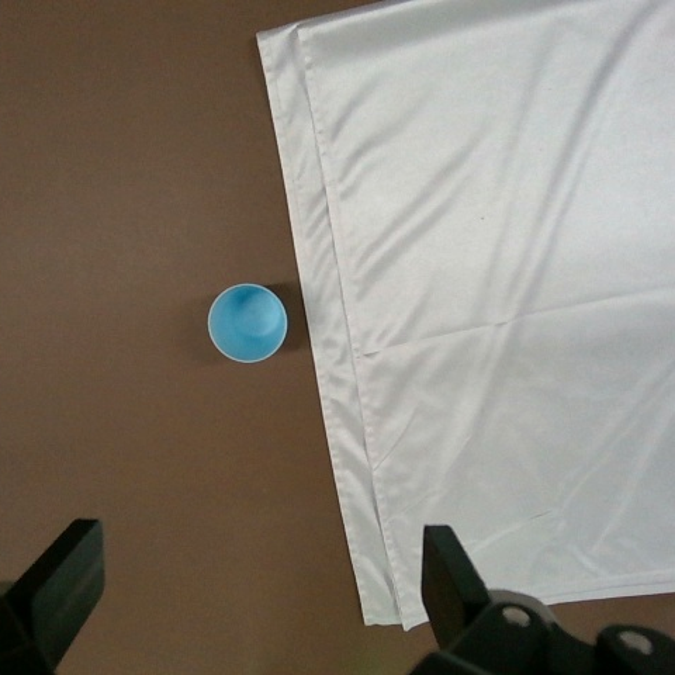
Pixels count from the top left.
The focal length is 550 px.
<question>Does the blue cup lie on the left-hand or right-hand side of the gripper?</question>
<answer>Left.</answer>
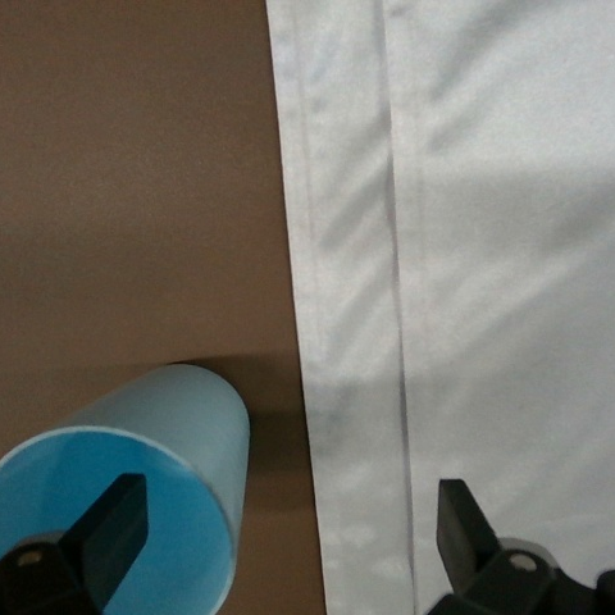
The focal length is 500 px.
<question>Does the cloth @ (506, 169) lie on the left-hand or right-hand side of the gripper?</question>
<answer>Right.</answer>
